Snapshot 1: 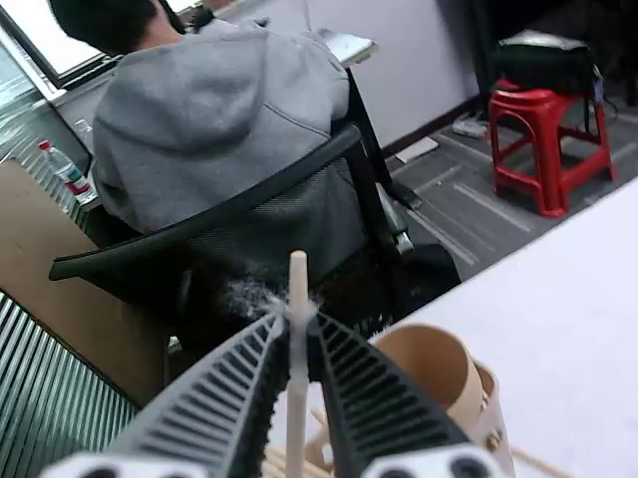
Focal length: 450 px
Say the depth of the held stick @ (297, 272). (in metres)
0.130

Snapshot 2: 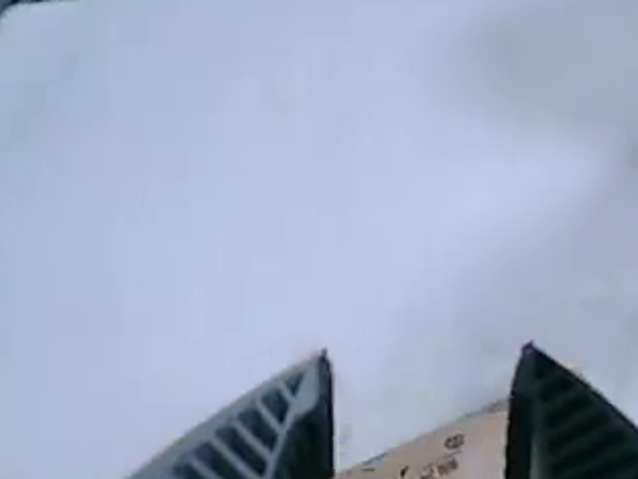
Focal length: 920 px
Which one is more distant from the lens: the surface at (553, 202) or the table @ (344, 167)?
table @ (344, 167)

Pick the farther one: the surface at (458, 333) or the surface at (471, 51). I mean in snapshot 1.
surface at (471, 51)

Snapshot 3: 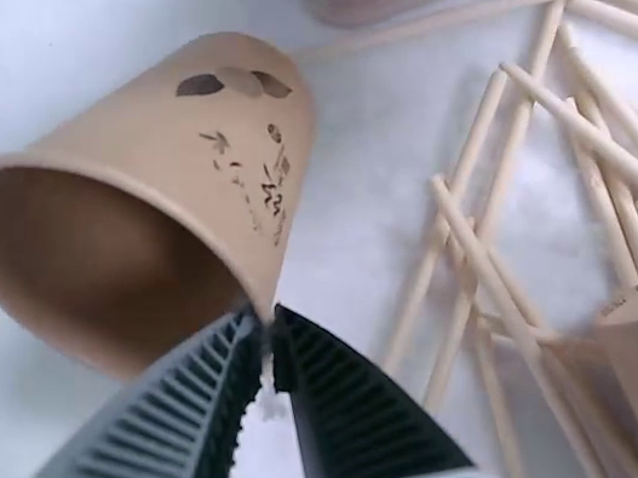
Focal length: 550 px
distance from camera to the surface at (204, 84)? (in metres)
0.132

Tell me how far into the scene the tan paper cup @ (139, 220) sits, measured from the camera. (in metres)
0.161

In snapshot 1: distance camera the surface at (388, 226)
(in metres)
0.810

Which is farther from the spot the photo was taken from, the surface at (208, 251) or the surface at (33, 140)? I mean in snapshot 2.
surface at (33, 140)

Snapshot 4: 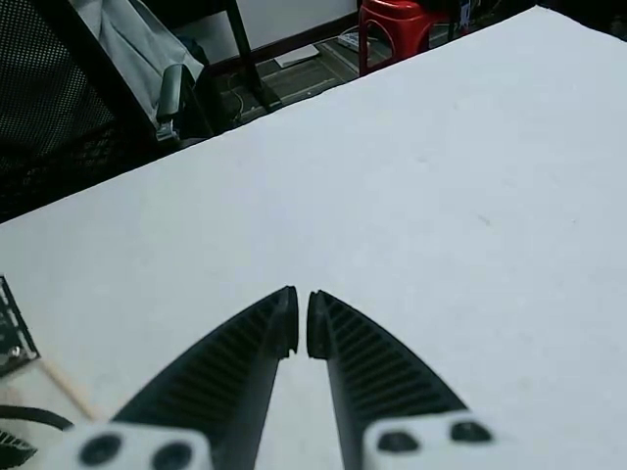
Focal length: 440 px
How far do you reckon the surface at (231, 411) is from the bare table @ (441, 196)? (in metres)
0.266

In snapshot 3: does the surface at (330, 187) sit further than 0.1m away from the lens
Yep

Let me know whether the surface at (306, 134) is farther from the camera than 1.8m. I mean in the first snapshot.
Nope

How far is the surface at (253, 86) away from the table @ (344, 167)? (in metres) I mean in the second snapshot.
0.090

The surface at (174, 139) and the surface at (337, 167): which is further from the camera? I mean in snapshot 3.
surface at (337, 167)

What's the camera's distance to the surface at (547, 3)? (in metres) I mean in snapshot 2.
0.378

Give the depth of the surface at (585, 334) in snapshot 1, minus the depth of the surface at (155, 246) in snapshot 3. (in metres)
0.250

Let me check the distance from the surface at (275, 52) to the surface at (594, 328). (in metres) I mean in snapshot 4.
1.823

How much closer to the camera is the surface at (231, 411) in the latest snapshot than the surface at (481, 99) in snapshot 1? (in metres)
2.014

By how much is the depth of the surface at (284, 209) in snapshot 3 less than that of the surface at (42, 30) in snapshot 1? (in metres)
1.385

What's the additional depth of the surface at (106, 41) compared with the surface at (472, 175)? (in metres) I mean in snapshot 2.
0.199

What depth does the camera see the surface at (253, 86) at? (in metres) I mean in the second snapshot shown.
0.449

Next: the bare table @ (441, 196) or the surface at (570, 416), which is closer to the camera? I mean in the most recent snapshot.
surface at (570, 416)

